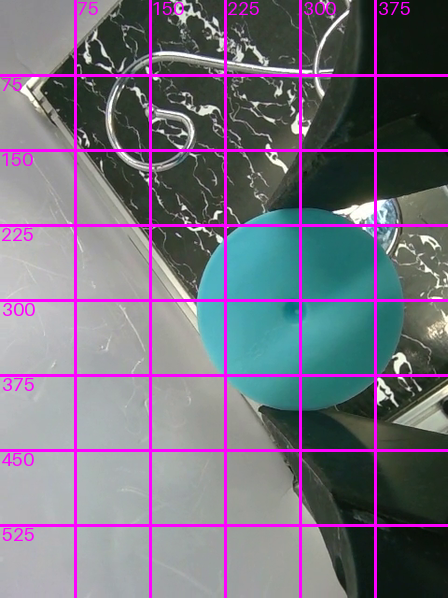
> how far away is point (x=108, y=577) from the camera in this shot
Approx. 178mm
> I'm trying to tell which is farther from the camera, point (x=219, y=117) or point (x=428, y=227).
Point (x=219, y=117)
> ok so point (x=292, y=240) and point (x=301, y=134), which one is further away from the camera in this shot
Point (x=301, y=134)
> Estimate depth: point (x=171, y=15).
Approx. 527mm
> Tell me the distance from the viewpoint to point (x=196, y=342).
Approx. 506mm
